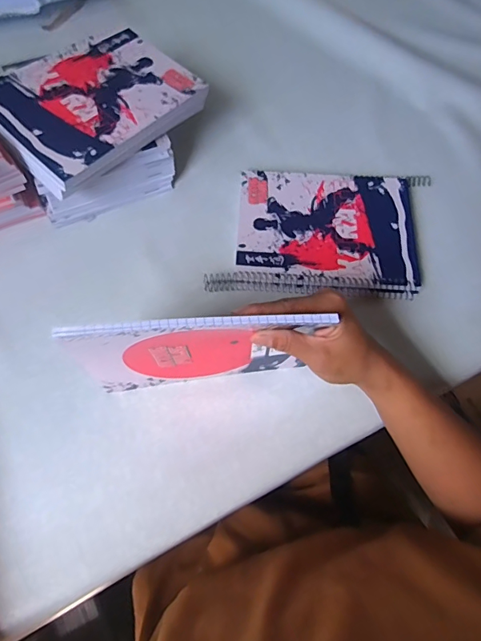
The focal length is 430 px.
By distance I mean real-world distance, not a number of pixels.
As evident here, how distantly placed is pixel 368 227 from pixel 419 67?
0.908 ft

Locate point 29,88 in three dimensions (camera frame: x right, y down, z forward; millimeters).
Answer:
(-220, -243, 451)

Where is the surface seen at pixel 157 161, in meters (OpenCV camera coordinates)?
(-0.094, -0.181, 0.493)

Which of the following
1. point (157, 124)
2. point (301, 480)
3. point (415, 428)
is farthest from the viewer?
point (301, 480)

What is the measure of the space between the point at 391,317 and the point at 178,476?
0.878 feet

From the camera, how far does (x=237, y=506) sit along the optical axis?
38.3cm

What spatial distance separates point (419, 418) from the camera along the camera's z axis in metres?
0.352

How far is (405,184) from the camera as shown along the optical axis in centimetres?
50.7

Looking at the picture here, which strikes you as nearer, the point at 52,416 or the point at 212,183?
the point at 52,416

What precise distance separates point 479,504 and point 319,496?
0.575 feet

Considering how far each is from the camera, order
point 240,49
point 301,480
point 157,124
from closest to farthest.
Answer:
1. point 157,124
2. point 301,480
3. point 240,49

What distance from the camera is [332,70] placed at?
0.589m

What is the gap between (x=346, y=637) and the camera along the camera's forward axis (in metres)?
0.254

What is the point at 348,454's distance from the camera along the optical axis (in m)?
0.537

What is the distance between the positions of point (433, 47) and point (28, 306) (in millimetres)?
683

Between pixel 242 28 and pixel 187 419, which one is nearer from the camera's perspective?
pixel 187 419

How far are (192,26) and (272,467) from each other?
0.627 metres

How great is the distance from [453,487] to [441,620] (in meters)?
0.129

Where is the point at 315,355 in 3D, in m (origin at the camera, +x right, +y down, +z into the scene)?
(0.057, 0.027, 0.330)

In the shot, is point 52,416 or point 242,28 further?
point 242,28

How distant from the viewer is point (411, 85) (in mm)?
571

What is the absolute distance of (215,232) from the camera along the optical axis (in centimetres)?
48.5

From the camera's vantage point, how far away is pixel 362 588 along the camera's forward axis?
0.287 metres
